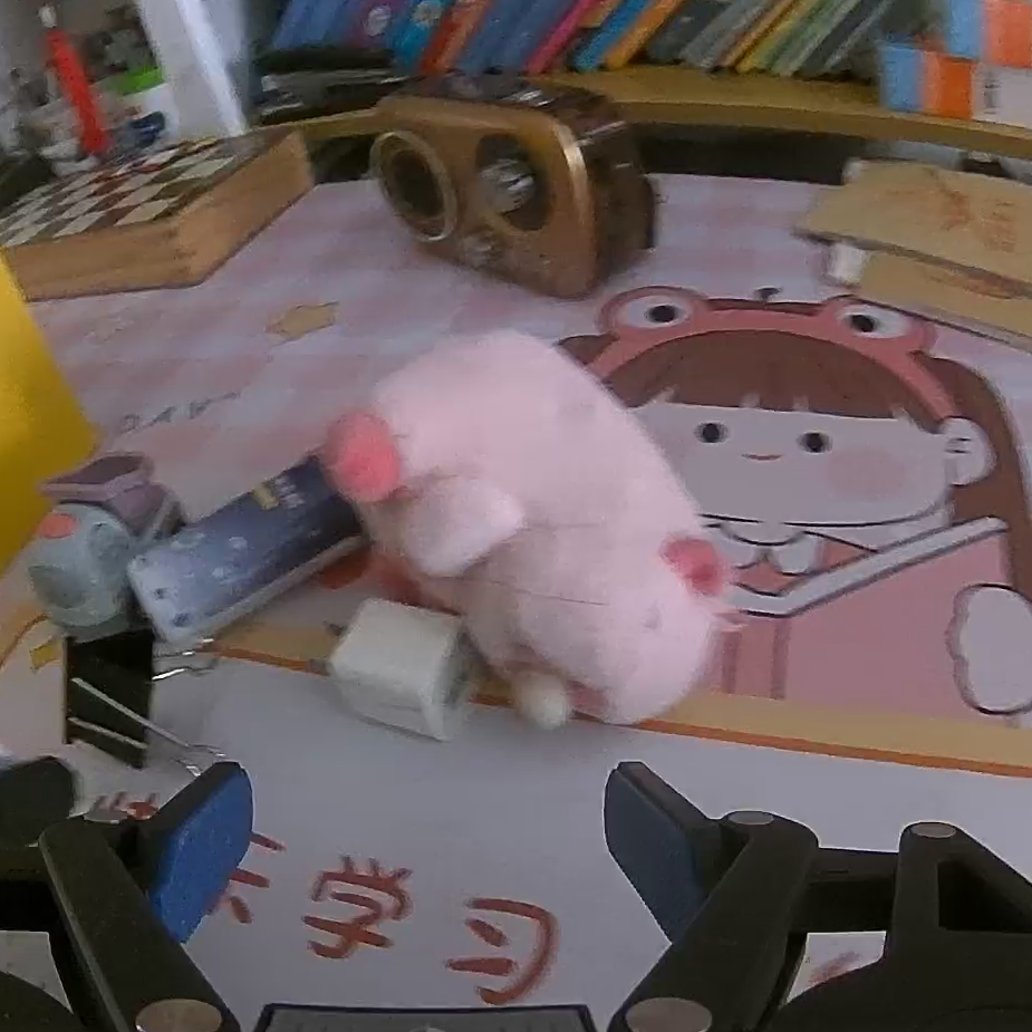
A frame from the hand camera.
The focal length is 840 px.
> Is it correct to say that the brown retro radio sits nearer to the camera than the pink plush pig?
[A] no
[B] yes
A
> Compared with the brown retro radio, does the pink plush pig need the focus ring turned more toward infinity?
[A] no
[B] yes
A
